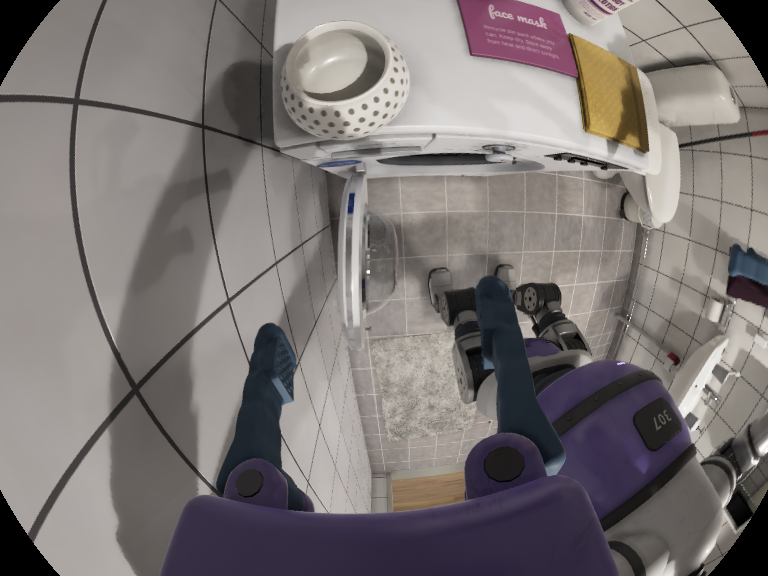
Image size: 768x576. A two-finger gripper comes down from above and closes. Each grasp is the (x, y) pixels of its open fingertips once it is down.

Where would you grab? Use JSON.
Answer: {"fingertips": [[370, 72], [415, 58]]}

